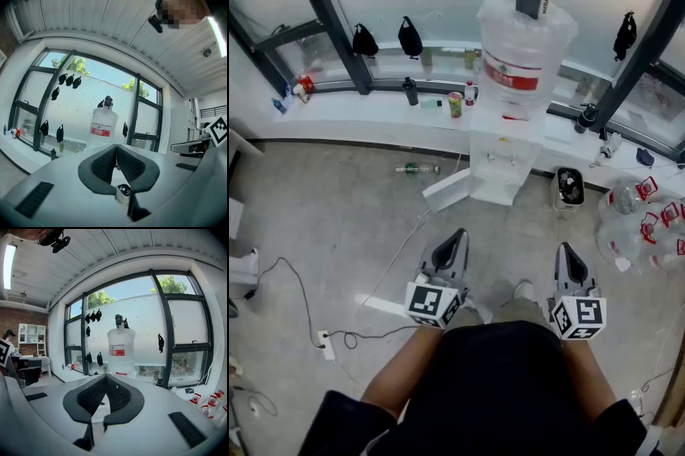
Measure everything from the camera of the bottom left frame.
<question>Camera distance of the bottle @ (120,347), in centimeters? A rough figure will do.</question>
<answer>About 59 cm from the camera.</answer>
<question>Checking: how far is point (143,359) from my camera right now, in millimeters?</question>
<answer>Its depth is about 1076 mm.</answer>
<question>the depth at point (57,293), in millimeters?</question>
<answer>I'd say 1500 mm.</answer>
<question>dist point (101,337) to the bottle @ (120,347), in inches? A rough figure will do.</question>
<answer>34 in</answer>
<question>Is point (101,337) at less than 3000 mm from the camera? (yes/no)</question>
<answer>yes</answer>
